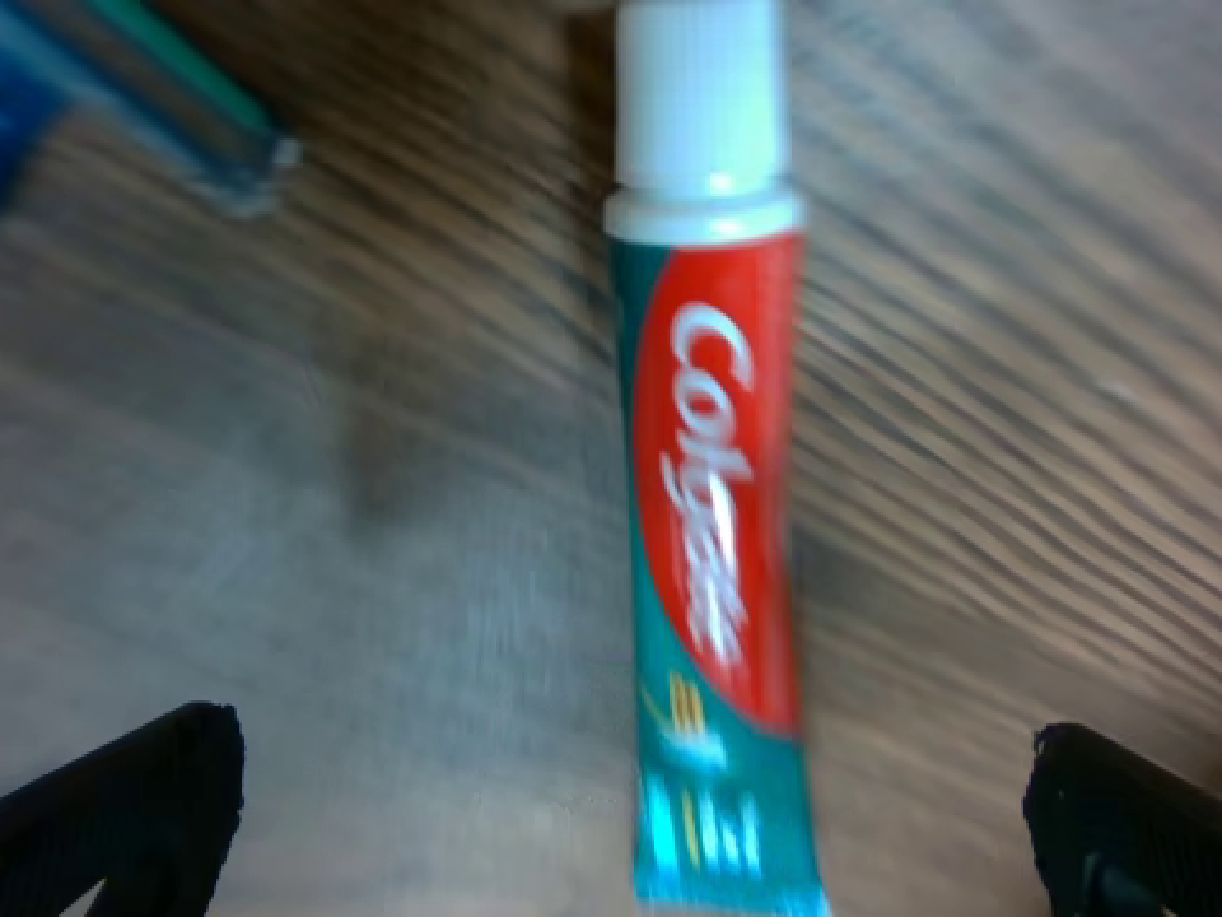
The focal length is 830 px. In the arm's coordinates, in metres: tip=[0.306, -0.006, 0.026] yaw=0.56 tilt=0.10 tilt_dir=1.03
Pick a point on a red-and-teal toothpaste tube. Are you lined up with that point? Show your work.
Red-and-teal toothpaste tube: at (706, 212)
Spot straight below the gripper: (607, 597)
Offset right in the image ≈ 0.008 m
Offset up in the image ≈ 0.059 m
Image right, in the arm's axes = (cos(yaw), sin(yaw)) = (cos(0.56), sin(0.56)) = (0.847, 0.531)
Image up, in the arm's axes = (-sin(yaw), cos(yaw)) = (-0.531, 0.847)
Move = offset right * image right + offset up * image up = 0.008 * (0.847, 0.531) + 0.059 * (-0.531, 0.847) = (-0.025, 0.054) m
Target = tip + move = (0.306, -0.006) + (-0.025, 0.054) = (0.281, 0.048) m
Length of the move = sqrt((-0.025)^2 + 0.054^2) = 0.060 m
Lined up (within 0.02 m)? 0.060 >= 0.02, so no
